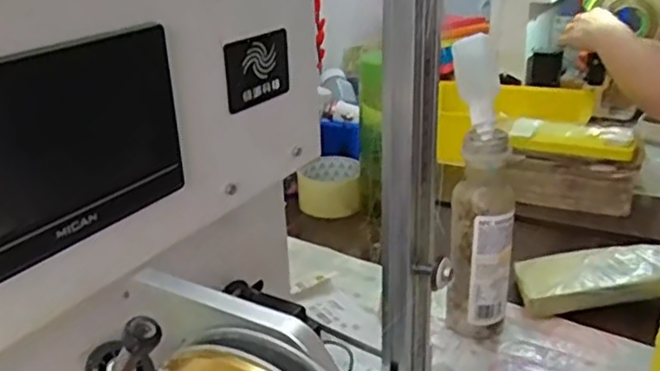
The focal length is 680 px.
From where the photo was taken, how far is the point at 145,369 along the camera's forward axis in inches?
10.99

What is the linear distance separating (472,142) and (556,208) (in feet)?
0.98

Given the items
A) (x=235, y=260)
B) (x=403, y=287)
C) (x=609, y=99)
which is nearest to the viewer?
(x=403, y=287)

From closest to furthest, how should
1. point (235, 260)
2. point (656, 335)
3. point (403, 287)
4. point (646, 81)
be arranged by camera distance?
1. point (403, 287)
2. point (235, 260)
3. point (656, 335)
4. point (646, 81)

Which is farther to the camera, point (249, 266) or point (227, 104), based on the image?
point (249, 266)

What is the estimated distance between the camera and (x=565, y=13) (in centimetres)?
116.1

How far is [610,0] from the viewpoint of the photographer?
1.07 m

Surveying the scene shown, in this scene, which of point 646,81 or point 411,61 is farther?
point 646,81

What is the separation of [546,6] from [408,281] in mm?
751

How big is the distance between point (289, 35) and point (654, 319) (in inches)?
15.35

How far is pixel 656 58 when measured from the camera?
88.6cm

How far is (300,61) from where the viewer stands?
436 mm

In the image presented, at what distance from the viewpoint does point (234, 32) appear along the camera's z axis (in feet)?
1.22

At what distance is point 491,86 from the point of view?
543 millimetres

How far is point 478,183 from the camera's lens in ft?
1.78

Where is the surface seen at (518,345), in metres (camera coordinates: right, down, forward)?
(0.159, 0.135, 0.572)

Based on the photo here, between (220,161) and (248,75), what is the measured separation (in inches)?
2.03

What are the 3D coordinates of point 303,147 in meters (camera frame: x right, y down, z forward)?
(-0.018, -0.025, 0.450)

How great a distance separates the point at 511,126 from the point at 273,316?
0.60m

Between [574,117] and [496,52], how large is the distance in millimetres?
163

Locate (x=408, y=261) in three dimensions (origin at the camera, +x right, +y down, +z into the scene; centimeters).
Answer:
(4.9, 4.8, 42.8)

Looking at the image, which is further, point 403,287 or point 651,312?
point 651,312

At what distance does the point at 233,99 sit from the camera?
38.4 centimetres
